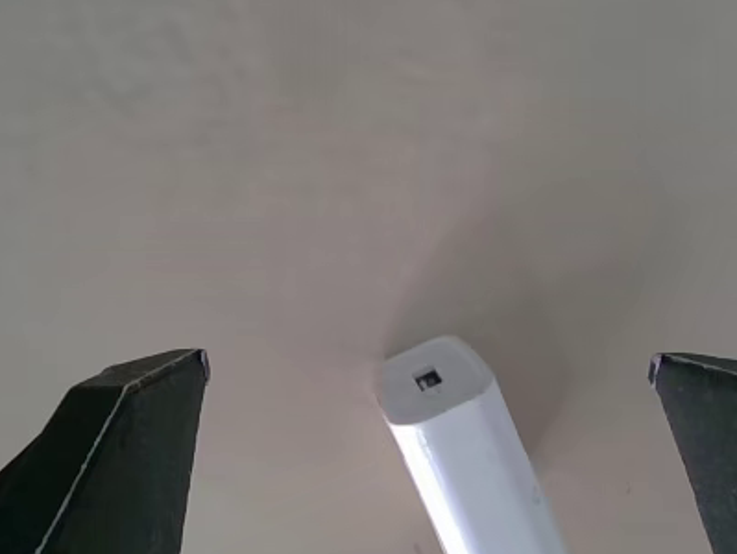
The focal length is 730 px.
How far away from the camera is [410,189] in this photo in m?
0.167

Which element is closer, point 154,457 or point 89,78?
point 154,457

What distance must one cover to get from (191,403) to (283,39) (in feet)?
0.291

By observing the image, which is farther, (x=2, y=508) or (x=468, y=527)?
(x=468, y=527)

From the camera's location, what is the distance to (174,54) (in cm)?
15.2

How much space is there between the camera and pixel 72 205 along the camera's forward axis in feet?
0.506

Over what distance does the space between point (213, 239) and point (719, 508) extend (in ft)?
0.367

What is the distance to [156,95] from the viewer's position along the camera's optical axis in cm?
15.3

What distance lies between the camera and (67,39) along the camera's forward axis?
0.149 meters

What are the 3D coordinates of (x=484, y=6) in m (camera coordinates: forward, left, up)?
(0.162, -0.026, 0.059)

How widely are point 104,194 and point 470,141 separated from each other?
8.1cm

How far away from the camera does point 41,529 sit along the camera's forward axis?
5.9cm

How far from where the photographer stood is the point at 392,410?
0.157 metres

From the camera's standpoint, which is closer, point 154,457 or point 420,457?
point 154,457

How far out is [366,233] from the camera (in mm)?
167

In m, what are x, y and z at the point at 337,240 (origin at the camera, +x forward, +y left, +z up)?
(0.166, 0.007, 0.008)

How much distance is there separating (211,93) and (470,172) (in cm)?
6.0
